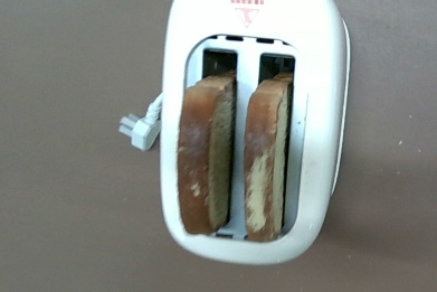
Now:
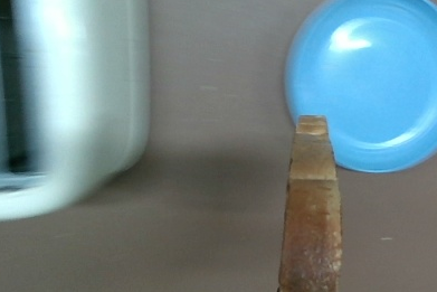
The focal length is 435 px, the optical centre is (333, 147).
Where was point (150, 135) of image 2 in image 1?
[341, 181]
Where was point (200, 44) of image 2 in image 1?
[398, 100]
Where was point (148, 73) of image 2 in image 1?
[347, 124]
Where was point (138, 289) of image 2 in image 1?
out of view
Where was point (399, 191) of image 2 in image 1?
out of view
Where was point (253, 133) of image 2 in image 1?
out of view
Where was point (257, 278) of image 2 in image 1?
out of view
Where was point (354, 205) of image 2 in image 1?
out of view
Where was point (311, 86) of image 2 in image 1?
out of view
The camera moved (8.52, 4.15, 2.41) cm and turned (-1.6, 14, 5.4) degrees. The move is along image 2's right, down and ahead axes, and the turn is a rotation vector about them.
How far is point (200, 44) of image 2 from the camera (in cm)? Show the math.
Same point in image 1: (398, 100)
Lens distortion: small
Without the rotation = (398, 100) rotated by (1.6, -14, -5.4) degrees = (286, 87)
Shift in x = 286 − 200 = 86 px
Pixels from centre = 286 − 333 = -47 px
Depth = (focal length × move right − pixels from centre × move ahead) ÷ shift = (435 × 8.52 − (-47) × 2.41) ÷ 86 = (3706.2 − (-113.27)) ÷ 86 = 3819.47 ÷ 86 = 44.4 cm
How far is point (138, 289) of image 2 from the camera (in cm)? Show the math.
Same point in image 1: out of view, so can't triangulate
Estimated depth ≈ 47.4 cm
